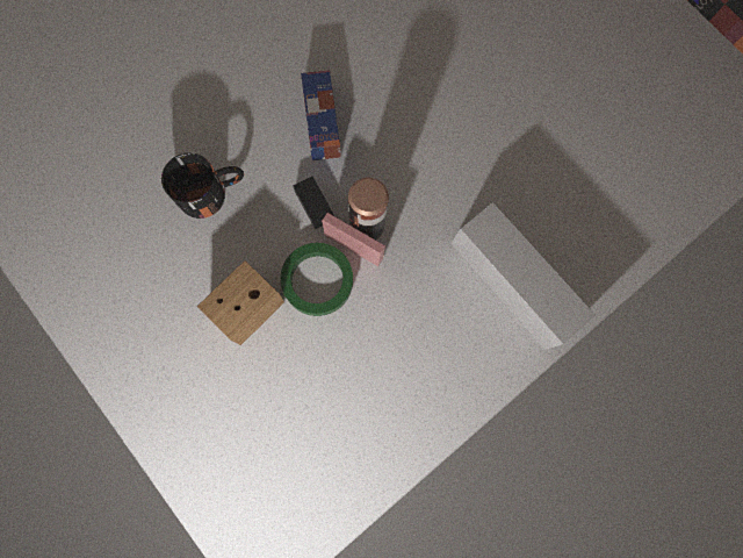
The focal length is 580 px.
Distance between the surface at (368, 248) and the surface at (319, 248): 85mm
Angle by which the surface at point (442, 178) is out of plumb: 90°
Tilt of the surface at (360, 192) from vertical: 90°
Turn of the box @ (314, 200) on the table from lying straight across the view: 62°
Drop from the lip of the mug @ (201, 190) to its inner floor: 68mm
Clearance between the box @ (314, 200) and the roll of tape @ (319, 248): 27mm
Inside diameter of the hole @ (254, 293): 16mm
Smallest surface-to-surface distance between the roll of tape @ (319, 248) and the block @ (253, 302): 5mm
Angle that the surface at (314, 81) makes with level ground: 0°
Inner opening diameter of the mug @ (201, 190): 72mm
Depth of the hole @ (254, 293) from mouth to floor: 24mm
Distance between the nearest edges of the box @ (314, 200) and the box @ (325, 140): 35mm
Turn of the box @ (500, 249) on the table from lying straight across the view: 50°
